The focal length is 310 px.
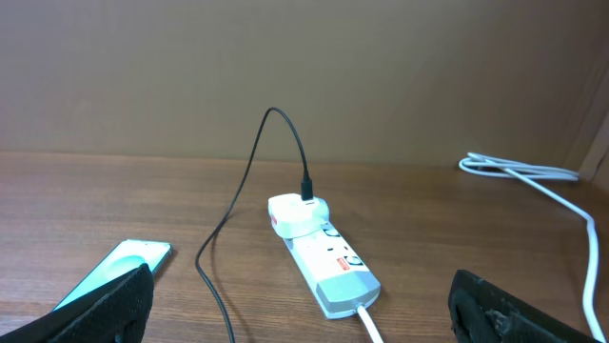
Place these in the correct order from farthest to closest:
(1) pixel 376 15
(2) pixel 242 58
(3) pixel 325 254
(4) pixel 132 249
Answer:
1. (2) pixel 242 58
2. (1) pixel 376 15
3. (4) pixel 132 249
4. (3) pixel 325 254

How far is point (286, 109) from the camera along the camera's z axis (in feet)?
1.998

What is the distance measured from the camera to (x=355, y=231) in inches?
17.13

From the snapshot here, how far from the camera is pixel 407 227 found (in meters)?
0.446

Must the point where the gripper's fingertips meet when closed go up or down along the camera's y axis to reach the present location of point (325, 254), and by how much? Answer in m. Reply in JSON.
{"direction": "down", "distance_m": 0.060}

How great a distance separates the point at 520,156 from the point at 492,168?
8.0 centimetres

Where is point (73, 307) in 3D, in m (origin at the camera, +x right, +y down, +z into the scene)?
(-0.049, 0.029, 0.066)

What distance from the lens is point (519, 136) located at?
0.625 meters

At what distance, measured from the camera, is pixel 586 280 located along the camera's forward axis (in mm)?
353

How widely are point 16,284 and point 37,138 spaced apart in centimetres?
44.4

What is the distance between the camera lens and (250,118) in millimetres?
619

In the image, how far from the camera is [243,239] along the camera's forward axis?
1.346ft

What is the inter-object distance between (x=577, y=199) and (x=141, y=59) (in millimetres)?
827

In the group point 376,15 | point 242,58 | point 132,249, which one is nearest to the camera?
point 132,249

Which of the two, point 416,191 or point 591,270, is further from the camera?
point 416,191

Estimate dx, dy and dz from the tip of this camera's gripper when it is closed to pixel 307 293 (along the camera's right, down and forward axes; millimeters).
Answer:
(7, 97, 236)

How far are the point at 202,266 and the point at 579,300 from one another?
0.421 metres

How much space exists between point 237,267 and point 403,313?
0.621ft

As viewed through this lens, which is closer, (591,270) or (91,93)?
(591,270)

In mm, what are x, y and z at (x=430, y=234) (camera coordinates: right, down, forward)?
(181, 90, 431)

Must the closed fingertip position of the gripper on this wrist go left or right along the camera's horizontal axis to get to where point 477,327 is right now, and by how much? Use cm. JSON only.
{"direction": "right", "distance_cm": 4.7}

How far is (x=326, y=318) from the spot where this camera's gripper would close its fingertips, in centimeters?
23.7

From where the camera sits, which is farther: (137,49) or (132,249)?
(137,49)

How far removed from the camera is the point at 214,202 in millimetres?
495

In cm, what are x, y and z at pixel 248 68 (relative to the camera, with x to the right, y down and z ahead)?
(-9.9, -19.1, 57.7)

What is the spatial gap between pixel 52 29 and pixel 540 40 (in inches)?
34.53

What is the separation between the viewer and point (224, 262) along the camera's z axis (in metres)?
0.369
